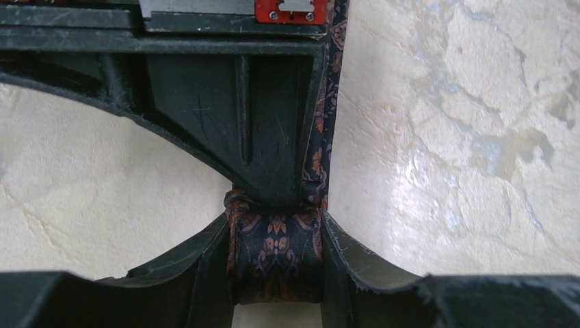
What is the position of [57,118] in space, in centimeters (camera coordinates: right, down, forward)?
(-13.5, -2.7, 16.7)

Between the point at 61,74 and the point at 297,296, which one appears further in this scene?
the point at 297,296

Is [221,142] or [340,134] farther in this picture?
[340,134]

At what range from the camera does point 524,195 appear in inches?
6.32

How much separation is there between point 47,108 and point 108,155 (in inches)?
1.86

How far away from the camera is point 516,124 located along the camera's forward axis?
17.0 cm

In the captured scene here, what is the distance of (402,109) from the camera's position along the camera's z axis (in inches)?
6.74

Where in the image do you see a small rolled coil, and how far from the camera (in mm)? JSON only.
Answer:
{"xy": [273, 256], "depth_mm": 114}

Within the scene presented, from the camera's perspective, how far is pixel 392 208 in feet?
0.52

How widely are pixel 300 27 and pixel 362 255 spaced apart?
66 millimetres

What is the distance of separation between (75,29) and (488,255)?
19.4 cm

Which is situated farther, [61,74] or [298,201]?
[298,201]

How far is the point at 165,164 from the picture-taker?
16.3 cm

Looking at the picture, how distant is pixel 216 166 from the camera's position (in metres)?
0.11

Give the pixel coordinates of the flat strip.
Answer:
(330, 102)

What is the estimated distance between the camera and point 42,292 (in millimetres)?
32

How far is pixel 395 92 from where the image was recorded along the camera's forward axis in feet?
0.57

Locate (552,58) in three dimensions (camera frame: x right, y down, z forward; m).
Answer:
(0.159, -0.065, 0.180)

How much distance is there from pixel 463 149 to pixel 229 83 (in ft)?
0.46
